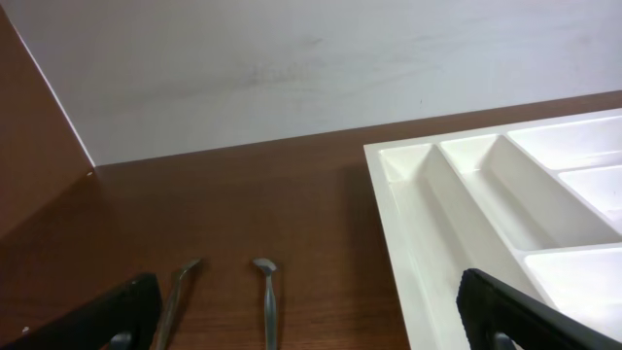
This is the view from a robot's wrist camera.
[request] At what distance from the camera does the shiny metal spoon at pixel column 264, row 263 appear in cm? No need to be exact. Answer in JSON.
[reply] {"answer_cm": 33}
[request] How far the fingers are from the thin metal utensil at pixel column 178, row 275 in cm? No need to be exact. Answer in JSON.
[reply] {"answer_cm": 30}
